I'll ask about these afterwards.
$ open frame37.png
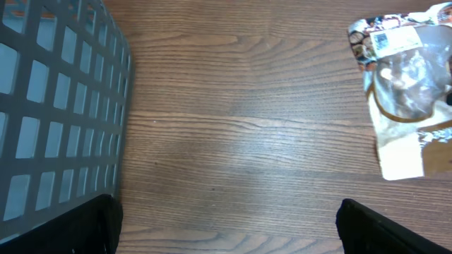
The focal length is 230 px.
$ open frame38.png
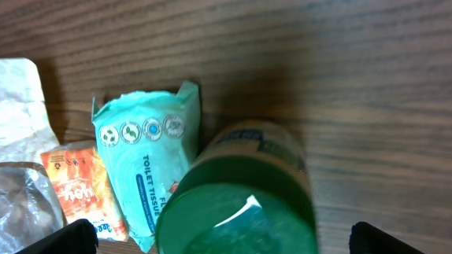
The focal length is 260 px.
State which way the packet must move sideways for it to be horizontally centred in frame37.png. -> left
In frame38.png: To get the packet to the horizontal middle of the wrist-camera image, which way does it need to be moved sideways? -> right
